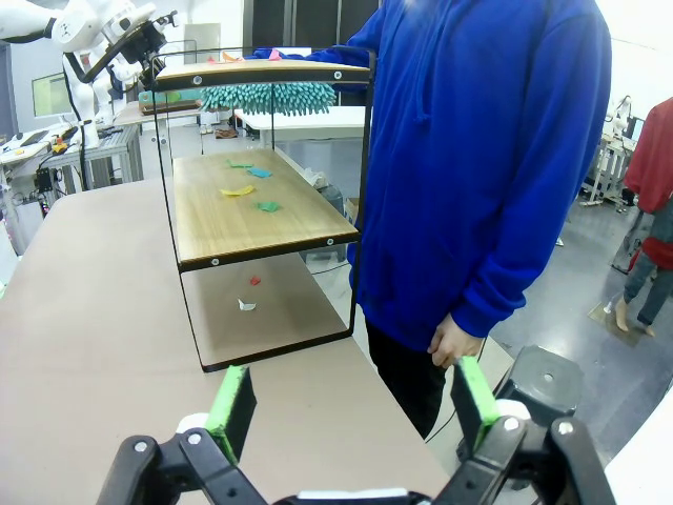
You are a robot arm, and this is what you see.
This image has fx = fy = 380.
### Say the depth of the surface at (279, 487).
Approximately 32.2 cm

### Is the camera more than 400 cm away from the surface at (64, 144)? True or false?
False

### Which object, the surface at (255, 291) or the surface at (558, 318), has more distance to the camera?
The surface at (558, 318)

